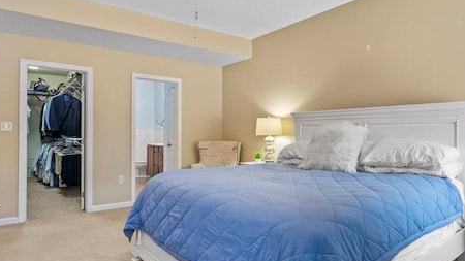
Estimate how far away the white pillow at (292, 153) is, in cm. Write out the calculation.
Edges: (277, 154), (305, 154)
Real size ≈ 30.9 cm
Apparent size = 305 − 277 = 28 px
Focal length ≈ 310 px
Distance = focal length × real size / apparent size = 310 × 30.9 / 28 = 342.1 cm
